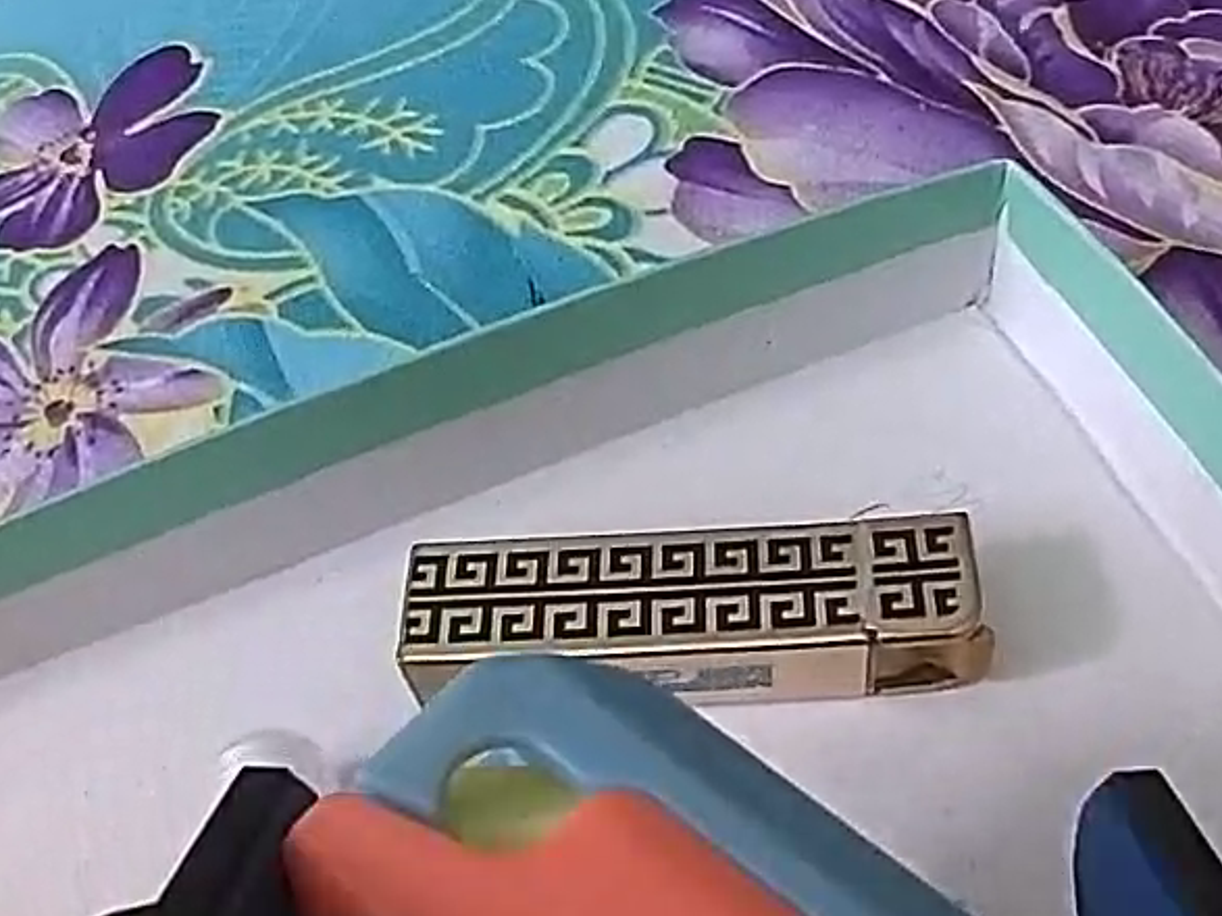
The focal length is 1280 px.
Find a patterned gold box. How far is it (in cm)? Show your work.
Location: (698, 608)
Edge pixels: (399, 635), (980, 599)
Size in pixels = √((980 - 399)² + (635 - 599)²) = 582 px
True size ≈ 8.0 cm
Distance = focal length · true size / size in pixels = 1280 · 8.0 / 582 = 17.6 cm
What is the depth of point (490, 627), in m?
0.174
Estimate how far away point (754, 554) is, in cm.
17.8
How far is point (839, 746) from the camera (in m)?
0.174
